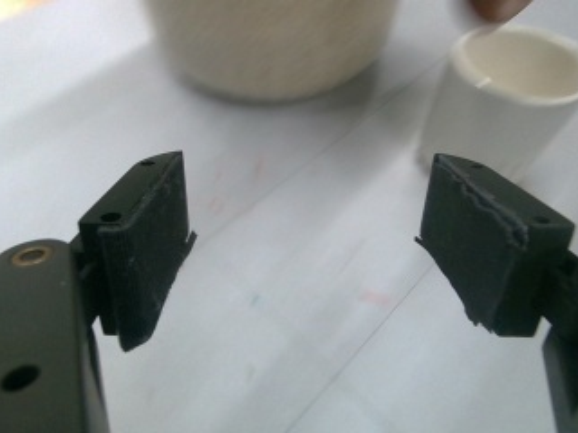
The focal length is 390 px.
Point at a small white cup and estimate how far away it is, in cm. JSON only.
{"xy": [510, 96], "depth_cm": 16.9}
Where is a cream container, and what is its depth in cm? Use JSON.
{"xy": [273, 46], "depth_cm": 21.2}
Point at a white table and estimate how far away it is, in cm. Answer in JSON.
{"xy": [6, 154], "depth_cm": 24.1}
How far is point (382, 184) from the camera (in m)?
0.229
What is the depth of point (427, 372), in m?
0.168
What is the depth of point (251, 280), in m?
0.193
